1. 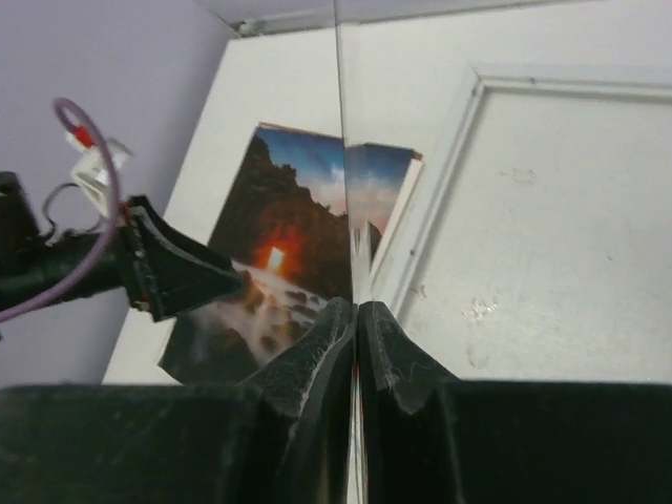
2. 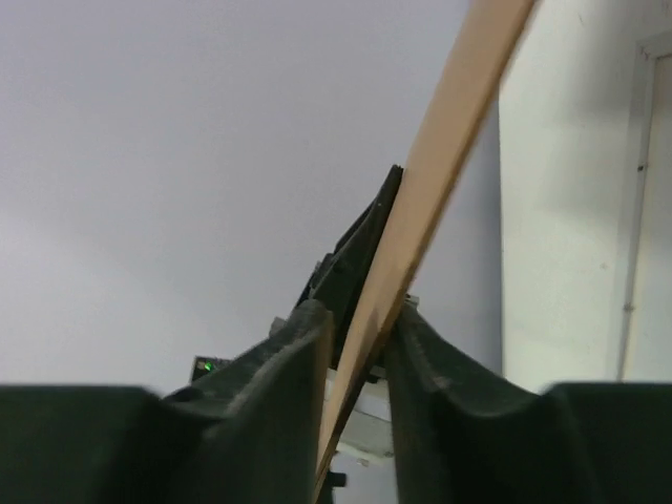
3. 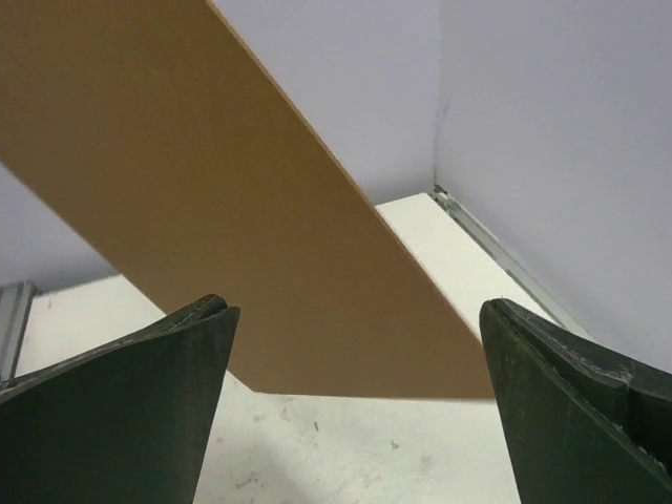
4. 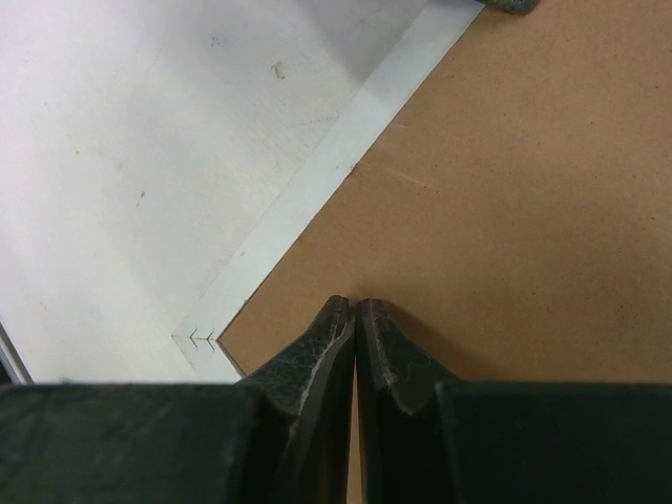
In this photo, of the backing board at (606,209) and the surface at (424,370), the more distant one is the backing board at (606,209).
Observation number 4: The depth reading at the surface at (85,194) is 259 millimeters.
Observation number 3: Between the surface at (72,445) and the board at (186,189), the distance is 220 millimeters.
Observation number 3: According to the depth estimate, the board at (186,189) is 276 millimeters from the camera.
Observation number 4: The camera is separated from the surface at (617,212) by 114 millimeters.
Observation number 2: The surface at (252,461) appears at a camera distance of 56 millimeters.
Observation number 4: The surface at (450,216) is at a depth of 136 millimeters.
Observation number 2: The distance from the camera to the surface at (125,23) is 629 millimeters.
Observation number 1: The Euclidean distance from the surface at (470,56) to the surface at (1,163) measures 648 millimeters.
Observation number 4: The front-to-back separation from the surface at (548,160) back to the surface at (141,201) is 116 millimeters.
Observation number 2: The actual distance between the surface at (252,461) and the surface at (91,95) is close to 699 millimeters.
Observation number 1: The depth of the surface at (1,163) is 658 millimeters.
